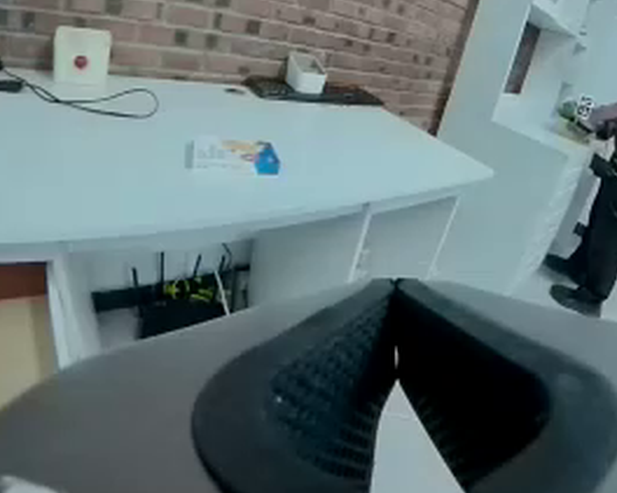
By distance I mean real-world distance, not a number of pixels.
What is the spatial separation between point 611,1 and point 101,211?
2667 millimetres

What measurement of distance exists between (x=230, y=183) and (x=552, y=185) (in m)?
1.176

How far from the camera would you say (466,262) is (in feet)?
5.031

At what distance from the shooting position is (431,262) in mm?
986

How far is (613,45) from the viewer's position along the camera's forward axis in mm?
1399

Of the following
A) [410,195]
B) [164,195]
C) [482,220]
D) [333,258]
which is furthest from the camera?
[482,220]

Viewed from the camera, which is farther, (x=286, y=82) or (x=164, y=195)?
(x=286, y=82)

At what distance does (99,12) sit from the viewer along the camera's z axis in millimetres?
667

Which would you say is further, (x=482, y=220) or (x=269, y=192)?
(x=482, y=220)

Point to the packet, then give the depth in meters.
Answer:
(232, 153), 0.552 meters

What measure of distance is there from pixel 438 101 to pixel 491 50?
0.365m

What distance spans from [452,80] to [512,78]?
1.392 ft

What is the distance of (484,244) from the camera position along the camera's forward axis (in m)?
1.430

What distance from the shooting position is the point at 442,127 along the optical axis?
1436 mm

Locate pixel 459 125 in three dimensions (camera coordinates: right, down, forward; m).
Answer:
(0.650, -0.500, 1.369)

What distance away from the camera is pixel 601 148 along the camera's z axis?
1161mm

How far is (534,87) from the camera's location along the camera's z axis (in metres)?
1.561

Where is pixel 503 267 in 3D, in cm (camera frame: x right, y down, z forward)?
(79.8, 13.1, 138.7)
